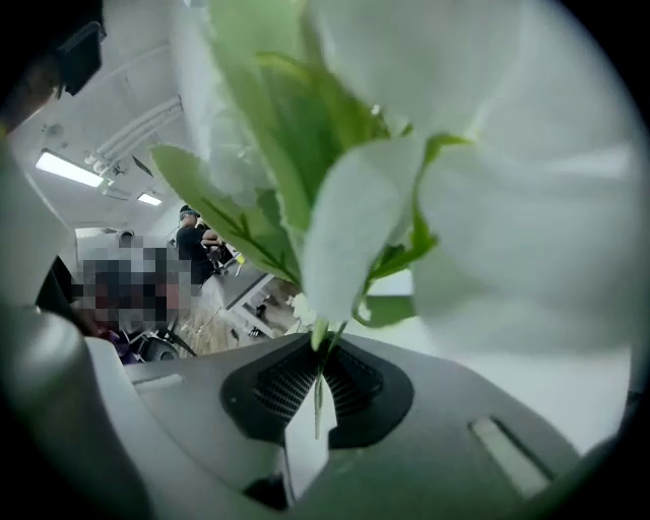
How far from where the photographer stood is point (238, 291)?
1006mm
